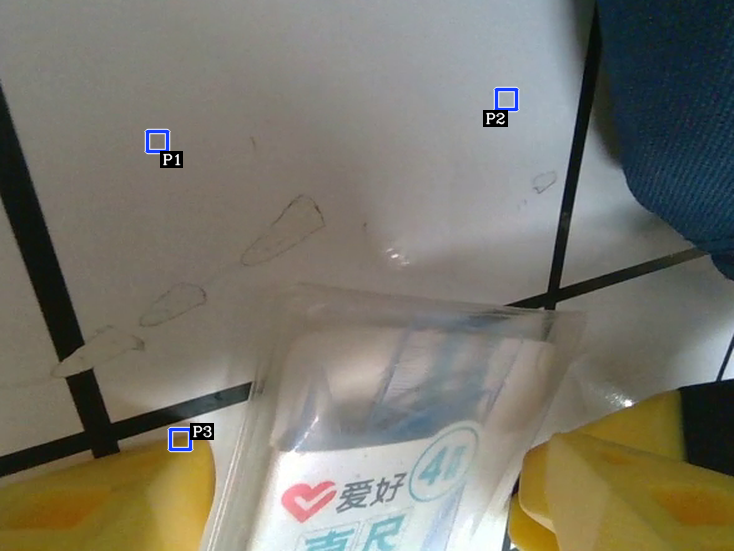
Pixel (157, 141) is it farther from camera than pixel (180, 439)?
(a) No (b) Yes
(a)
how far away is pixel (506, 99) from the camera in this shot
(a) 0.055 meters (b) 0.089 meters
(b)
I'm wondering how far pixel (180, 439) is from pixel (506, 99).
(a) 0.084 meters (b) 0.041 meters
(a)
